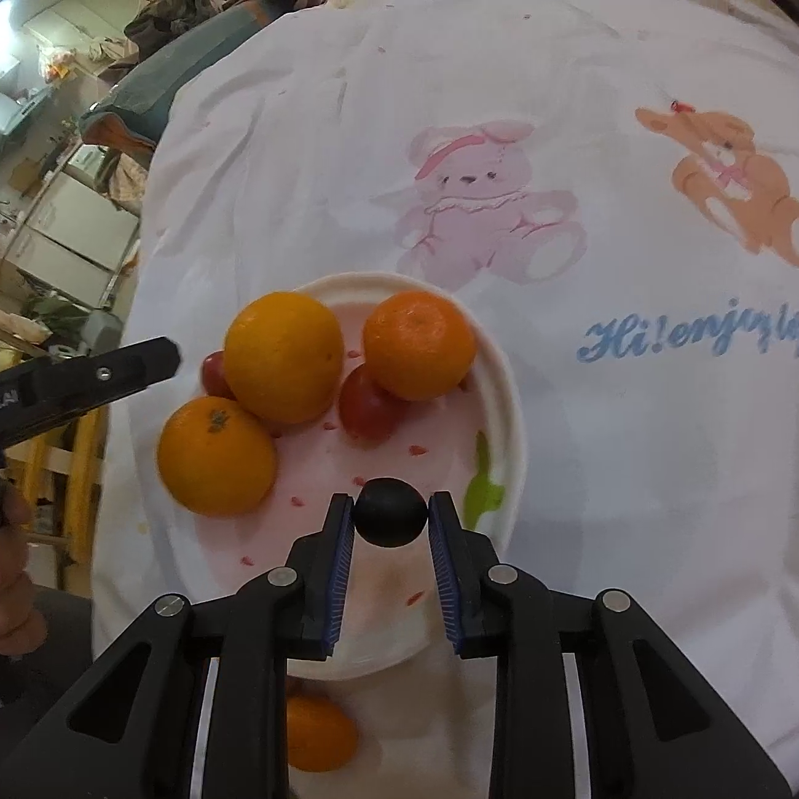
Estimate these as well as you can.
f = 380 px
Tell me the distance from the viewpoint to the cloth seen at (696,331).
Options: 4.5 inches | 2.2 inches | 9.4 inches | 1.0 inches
4.5 inches
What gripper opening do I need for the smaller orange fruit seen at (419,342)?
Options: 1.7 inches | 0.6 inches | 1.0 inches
1.7 inches
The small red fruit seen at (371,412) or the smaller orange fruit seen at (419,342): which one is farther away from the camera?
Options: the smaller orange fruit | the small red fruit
the small red fruit
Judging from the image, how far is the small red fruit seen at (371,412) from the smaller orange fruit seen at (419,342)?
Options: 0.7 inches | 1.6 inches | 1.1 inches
1.6 inches
